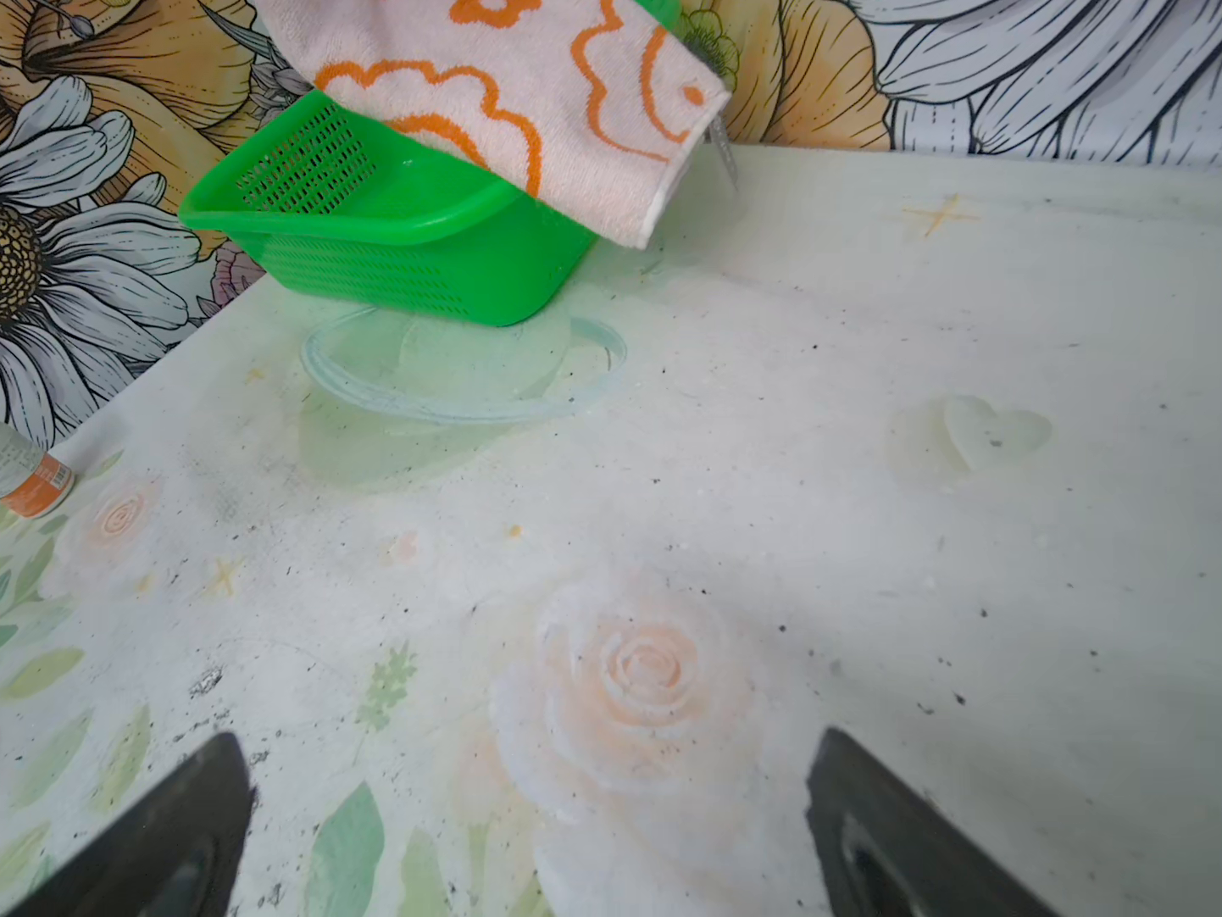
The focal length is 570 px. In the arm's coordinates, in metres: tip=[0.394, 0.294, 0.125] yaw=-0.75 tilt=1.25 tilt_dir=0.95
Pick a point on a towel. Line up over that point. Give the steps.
Towel: at (489, 53)
Where the gripper would land: (655, 875)
Error right in the picture ≈ -0.008 m
Error up in the picture ≈ 0.307 m
Picture right, in the arm's axes = (cos(yaw), sin(yaw)) = (cos(-0.75), sin(-0.75)) = (0.732, -0.682)
Picture up, in the arm's axes = (-sin(yaw), cos(yaw)) = (0.682, 0.732)
Move = error right × picture right + error up × picture up = -0.008 × (0.732, -0.682) + 0.307 × (0.682, 0.732) = (0.204, 0.230) m
New position = tip + move = (0.394, 0.294) + (0.204, 0.230) = (0.598, 0.524) m
Length of the move = √(0.204² + 0.230²) = 0.307 m
Lined up before moving (within 0.02 m)? 0.307 ≥ 0.02, so no
